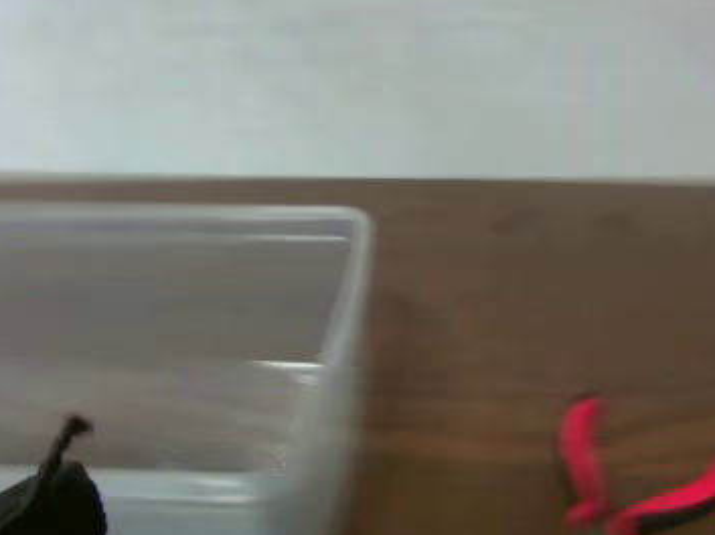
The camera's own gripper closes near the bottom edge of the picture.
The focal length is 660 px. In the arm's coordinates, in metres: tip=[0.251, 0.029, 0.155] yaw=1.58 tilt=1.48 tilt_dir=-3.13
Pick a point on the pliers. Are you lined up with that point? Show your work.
Pliers: at (606, 529)
Where the gripper would land if lowered straight down: below the picture
Gap right in the picture ~ 0.073 m
Gap up in the picture ~ 0.129 m
Picture right, in the arm's axes = (cos(yaw), sin(yaw)) = (cos(1.58), sin(1.58)) = (-0.009, 1.000)
Picture up, in the arm's axes = (-sin(yaw), cos(yaw)) = (-1.000, -0.009)
Move = gap right * picture right + gap up * picture up = 0.073 * (-0.009, 1.000) + 0.129 * (-1.000, -0.009) = (-0.130, 0.072) m
New position = tip + move = (0.251, 0.029) + (-0.130, 0.072) = (0.121, 0.101) m
Distance to move = sqrt((-0.130)**2 + 0.072**2) = 0.149 m
Lined up (within 0.02 m)? 0.149 >= 0.02, so no
